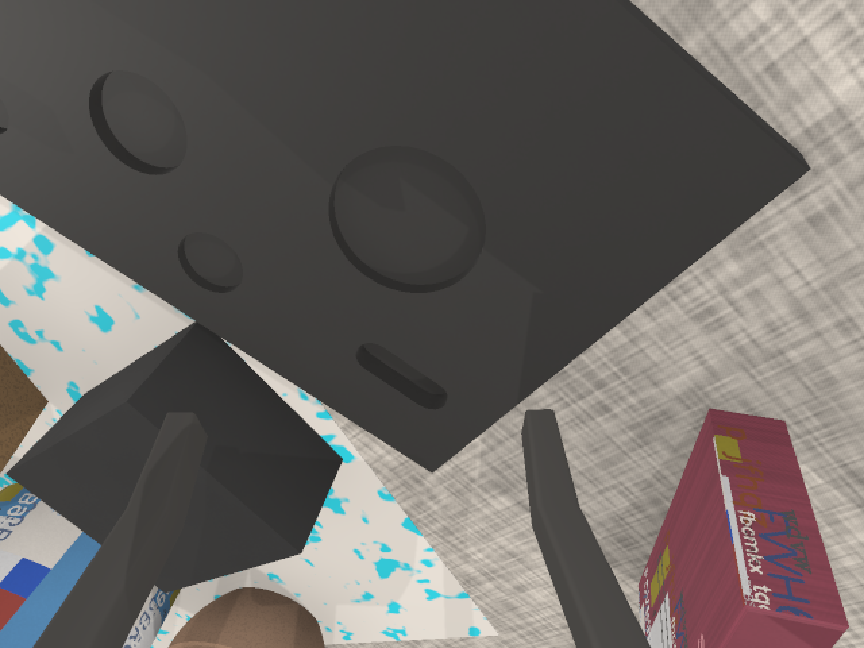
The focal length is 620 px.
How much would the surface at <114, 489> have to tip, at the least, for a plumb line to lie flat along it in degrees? 90
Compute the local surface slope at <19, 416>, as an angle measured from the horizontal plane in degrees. 69
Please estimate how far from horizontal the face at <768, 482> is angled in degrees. 90
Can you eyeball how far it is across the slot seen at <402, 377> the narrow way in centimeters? 1
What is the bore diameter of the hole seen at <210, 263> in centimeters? 2
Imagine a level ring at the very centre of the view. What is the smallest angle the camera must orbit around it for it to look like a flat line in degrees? 51
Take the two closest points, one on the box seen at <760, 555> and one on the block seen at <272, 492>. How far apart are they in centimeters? 11
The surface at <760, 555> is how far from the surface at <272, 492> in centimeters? 13
